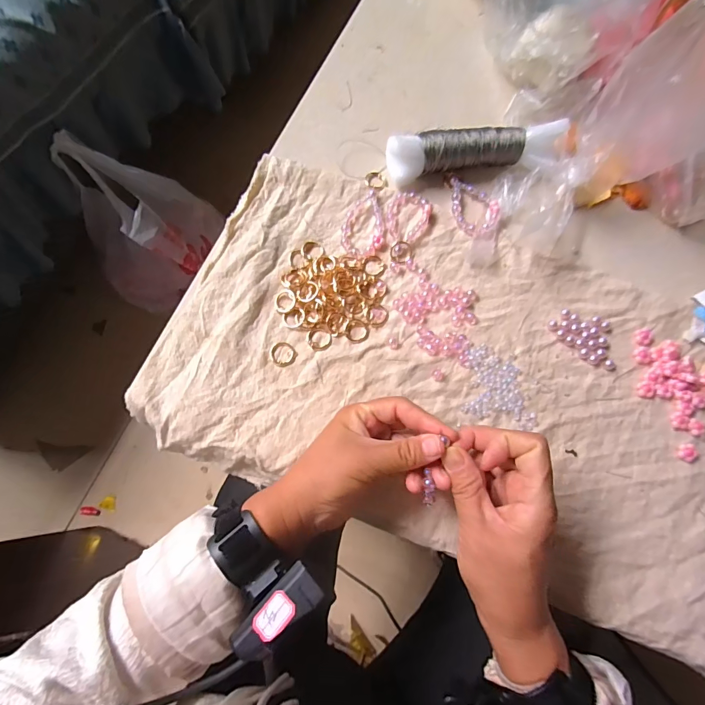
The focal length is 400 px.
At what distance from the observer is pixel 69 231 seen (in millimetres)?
801

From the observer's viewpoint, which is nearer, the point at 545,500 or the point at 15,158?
the point at 545,500

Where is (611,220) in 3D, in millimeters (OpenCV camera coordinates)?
(274, -140, 422)

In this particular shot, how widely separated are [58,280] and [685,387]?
1059mm

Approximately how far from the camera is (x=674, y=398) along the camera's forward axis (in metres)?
0.367

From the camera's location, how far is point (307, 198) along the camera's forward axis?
41.3 cm

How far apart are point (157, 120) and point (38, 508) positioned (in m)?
0.844

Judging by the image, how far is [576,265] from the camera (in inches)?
15.91

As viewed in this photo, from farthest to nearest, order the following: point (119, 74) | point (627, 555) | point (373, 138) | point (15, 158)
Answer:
point (119, 74) → point (15, 158) → point (373, 138) → point (627, 555)

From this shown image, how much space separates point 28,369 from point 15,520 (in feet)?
1.024

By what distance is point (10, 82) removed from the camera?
1.961ft

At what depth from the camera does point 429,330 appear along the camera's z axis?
0.379 metres

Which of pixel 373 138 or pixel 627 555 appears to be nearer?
pixel 627 555

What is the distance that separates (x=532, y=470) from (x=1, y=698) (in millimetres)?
351

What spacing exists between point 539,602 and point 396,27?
1.982 ft

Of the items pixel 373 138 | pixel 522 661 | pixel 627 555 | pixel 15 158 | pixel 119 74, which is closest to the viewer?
pixel 522 661

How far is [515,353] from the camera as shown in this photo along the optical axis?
14.90 inches

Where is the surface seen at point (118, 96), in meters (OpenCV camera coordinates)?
(-0.452, -0.495, 0.768)

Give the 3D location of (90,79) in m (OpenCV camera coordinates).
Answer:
(-0.456, -0.476, 0.693)

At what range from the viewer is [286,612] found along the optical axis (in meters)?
0.263

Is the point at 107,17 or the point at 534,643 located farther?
the point at 107,17

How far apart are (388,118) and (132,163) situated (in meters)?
0.663

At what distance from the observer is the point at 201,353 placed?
0.369m
